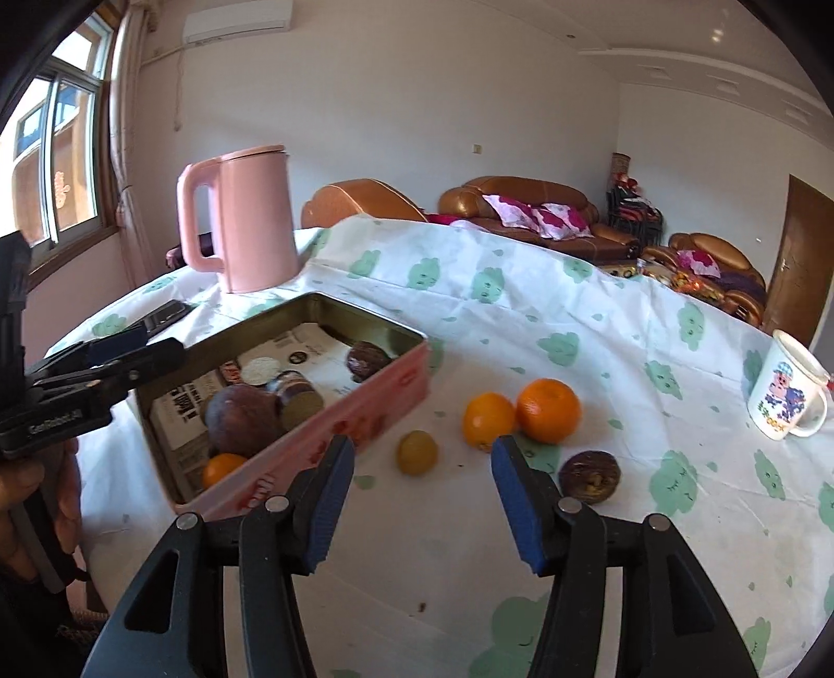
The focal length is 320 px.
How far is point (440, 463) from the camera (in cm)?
19.6
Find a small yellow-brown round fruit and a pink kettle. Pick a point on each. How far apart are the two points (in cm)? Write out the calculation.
Small yellow-brown round fruit: pixel (418, 448), depth ≈ 18.3 cm
Pink kettle: pixel (253, 241), depth ≈ 39.5 cm
Difference in the image plane ≈ 32.8 cm
Depth difference = 39.5 - 18.3 = 21.2 cm
Distance = √(difference in the image plane² + depth difference²) = √(32.8² + 21.2²) = 39.1 cm
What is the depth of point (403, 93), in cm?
192.6
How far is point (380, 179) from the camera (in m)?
2.28
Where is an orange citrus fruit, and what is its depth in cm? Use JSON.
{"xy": [221, 464], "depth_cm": 14.8}
